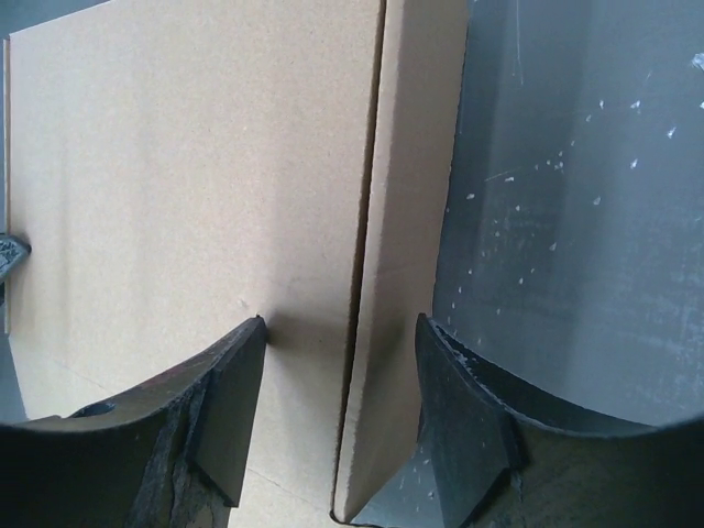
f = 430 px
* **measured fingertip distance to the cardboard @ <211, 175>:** 7.5 centimeters
